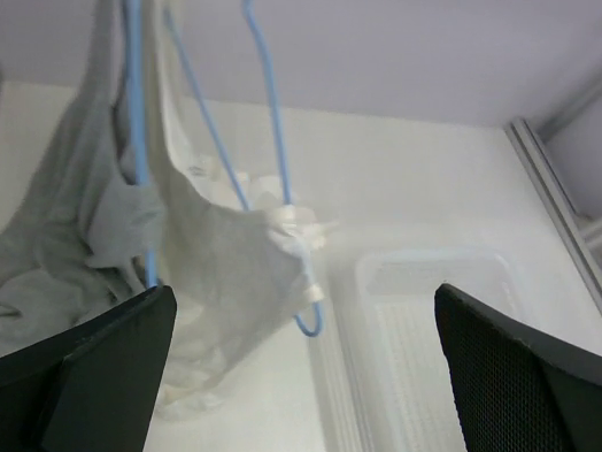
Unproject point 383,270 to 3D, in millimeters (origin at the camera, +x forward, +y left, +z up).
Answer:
(625, -114, -63)

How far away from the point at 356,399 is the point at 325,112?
1.720ft

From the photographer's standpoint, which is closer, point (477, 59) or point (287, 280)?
point (287, 280)

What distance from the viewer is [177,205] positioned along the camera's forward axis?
0.434 metres

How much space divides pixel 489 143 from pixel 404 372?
1.889ft

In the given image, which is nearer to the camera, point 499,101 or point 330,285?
point 330,285

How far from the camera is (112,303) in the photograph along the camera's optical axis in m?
0.535

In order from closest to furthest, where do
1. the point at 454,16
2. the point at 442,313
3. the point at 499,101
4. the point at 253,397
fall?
the point at 442,313
the point at 253,397
the point at 454,16
the point at 499,101

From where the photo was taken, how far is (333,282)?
68.4cm

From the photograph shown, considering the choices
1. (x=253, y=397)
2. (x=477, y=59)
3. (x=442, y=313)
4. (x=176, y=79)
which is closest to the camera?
(x=442, y=313)

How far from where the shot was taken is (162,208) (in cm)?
28.5

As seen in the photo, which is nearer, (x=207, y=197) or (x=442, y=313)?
(x=442, y=313)

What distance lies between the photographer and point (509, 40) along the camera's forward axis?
0.785m

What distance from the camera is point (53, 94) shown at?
69.4 centimetres

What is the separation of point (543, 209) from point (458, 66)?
34.8 centimetres

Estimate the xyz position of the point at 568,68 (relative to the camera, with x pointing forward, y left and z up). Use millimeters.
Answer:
(875, -519, 306)

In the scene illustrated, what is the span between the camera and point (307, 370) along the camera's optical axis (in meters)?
0.602

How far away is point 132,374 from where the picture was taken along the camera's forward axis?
0.113 meters

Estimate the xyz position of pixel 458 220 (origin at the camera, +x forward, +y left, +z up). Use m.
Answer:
(0.830, -0.291, 0.010)

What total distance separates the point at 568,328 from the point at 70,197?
81.9cm

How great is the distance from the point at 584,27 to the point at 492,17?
188 mm

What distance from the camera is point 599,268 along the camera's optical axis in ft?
2.725

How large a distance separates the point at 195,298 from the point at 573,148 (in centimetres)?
87.9
